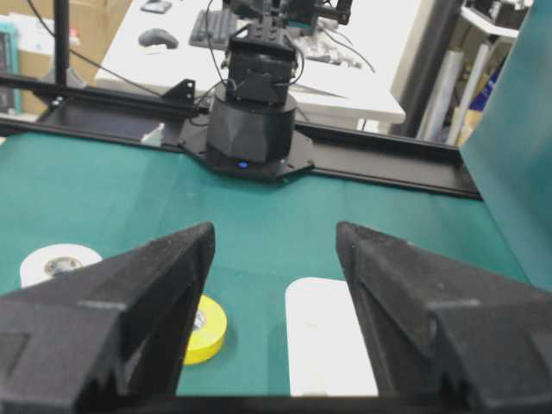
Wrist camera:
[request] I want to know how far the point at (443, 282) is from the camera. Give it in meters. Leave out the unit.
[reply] 0.073
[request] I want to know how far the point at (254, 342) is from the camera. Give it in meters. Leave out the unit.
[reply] 0.408
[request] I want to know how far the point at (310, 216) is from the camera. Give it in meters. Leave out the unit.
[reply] 0.584
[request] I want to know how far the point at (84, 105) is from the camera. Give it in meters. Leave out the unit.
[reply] 0.743
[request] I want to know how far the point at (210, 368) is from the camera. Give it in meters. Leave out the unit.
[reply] 0.119
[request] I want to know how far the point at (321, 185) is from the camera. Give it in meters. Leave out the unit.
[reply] 0.649
